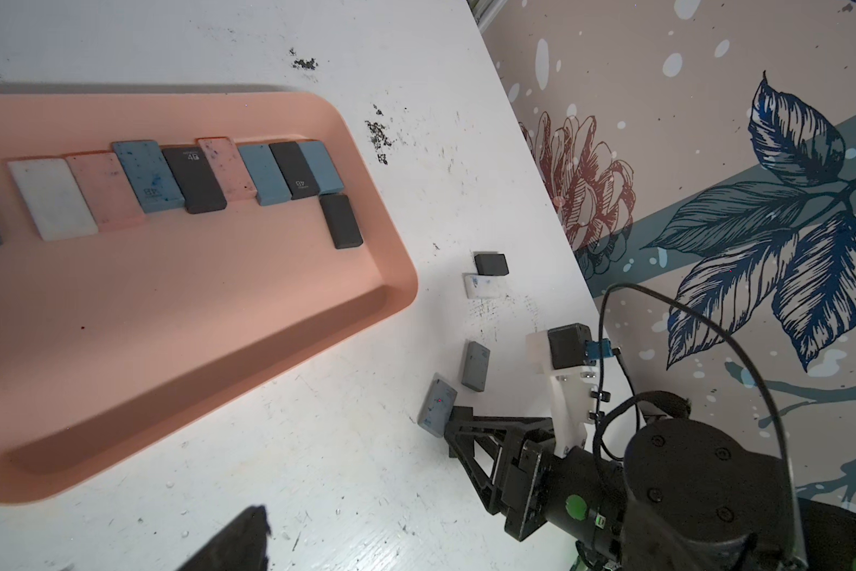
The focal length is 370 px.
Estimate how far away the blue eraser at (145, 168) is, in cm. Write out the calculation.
True size ≈ 4.8 cm
Opposite edges: (132, 141), (166, 209)
Size in pixels = √((166 - 132)² + (209 - 141)²) = 76 px
Depth = focal length × true size / size in pixels = 370 × 4.8 / 76 = 23.4 cm
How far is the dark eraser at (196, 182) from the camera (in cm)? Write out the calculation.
True size ≈ 4.8 cm
Opposite edges: (182, 147), (208, 211)
Size in pixels = √((208 - 182)² + (211 - 147)²) = 69 px
Depth = focal length × true size / size in pixels = 370 × 4.8 / 69 = 25.7 cm
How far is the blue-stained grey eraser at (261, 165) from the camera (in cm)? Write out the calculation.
True size ≈ 4.8 cm
Opposite edges: (254, 144), (276, 203)
Size in pixels = √((276 - 254)² + (203 - 144)²) = 63 px
Depth = focal length × true size / size in pixels = 370 × 4.8 / 63 = 28.2 cm
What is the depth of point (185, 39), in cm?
29.4
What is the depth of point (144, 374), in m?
0.224
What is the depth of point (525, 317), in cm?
46.6
